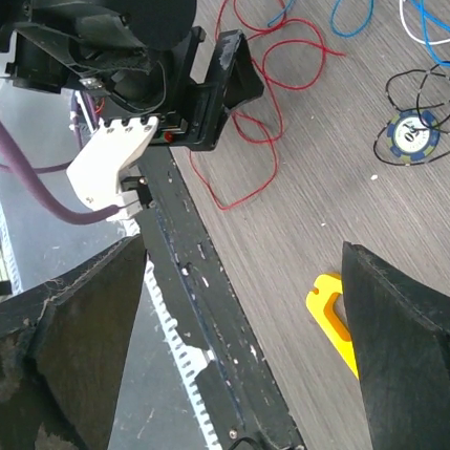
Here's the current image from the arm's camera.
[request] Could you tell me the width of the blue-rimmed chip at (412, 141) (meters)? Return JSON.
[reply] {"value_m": 0.038}
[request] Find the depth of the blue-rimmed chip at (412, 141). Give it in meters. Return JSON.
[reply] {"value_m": 0.341}
